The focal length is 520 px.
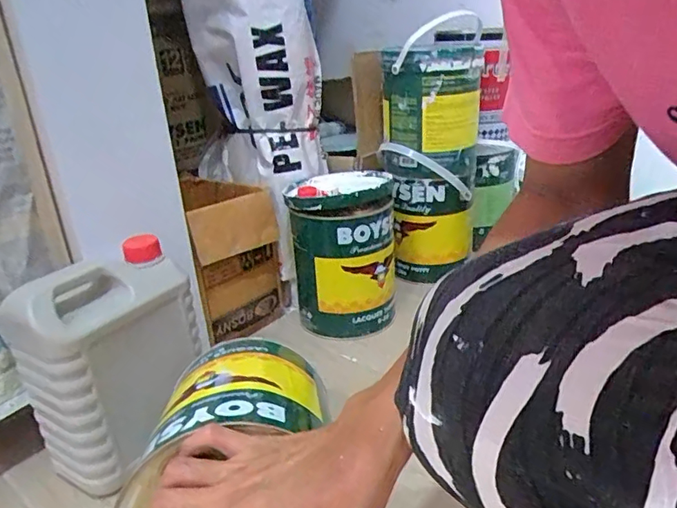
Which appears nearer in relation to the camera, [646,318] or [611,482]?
[611,482]

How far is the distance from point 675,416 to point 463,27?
0.928m

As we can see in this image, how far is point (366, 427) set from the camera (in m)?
0.298

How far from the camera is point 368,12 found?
1214 millimetres

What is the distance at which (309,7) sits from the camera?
35.76 inches

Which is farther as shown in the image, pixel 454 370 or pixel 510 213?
pixel 510 213

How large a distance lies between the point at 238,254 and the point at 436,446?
646mm

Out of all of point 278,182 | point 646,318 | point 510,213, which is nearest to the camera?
point 646,318

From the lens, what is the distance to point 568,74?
12.11 inches

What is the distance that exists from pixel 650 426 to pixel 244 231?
70.0 centimetres

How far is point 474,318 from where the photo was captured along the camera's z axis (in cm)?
20.4

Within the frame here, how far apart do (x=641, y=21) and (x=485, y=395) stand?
18.8 cm

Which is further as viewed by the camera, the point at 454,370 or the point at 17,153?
the point at 17,153

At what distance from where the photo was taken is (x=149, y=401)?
0.571 metres

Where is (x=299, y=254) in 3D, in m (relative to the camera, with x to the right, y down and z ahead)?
(-0.061, 0.001, 0.806)

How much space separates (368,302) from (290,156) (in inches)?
11.19

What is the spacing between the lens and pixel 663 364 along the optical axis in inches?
7.41

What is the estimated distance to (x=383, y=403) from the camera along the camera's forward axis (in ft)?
0.997

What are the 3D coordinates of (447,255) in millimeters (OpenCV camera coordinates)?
(208, 3, 981)

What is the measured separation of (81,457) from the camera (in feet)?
1.760

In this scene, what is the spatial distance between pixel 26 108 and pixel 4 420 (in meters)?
0.354

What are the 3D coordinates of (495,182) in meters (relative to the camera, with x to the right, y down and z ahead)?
(0.317, -0.145, 1.042)

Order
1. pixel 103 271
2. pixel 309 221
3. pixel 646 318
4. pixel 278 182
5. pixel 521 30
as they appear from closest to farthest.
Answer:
pixel 646 318 < pixel 521 30 < pixel 103 271 < pixel 309 221 < pixel 278 182
